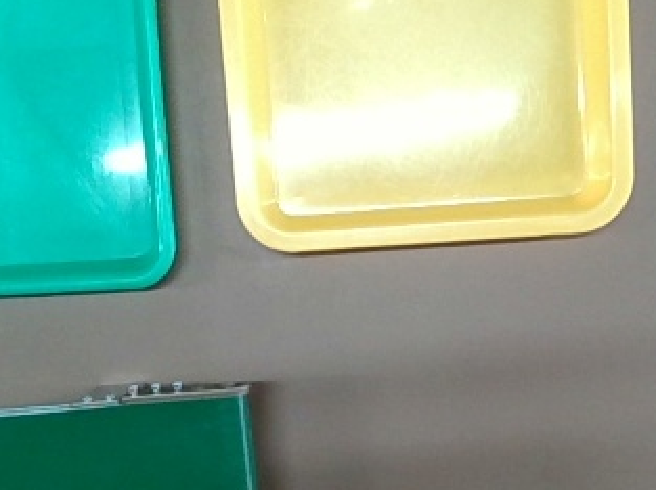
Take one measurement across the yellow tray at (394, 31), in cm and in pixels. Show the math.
True span ~ 26.4 cm
Opposite edges: (223, 37), (626, 23)
Span in pixels = sqrt((626 - 223)**2 + (37 - 23)**2) = 403 px
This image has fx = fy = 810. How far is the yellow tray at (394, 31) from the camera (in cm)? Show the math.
Distance from the camera = focal length * true span / span in pixels = 810 * 26.4 / 403 = 53.1 cm
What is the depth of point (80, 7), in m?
0.558
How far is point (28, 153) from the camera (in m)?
0.571
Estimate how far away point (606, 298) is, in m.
0.571
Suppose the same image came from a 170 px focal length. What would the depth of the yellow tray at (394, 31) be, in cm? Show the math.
Distance from the camera = focal length * true span / span in pixels = 170 * 26.4 / 403 = 11.1 cm
